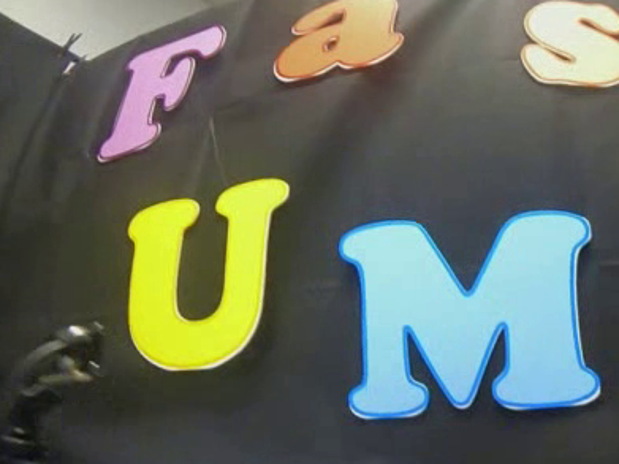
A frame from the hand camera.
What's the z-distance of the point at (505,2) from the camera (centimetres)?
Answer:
It's roughly 81.3cm from the lens.
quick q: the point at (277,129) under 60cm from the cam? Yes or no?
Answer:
no
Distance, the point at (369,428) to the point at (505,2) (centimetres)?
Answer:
Best guess: 83.3cm.
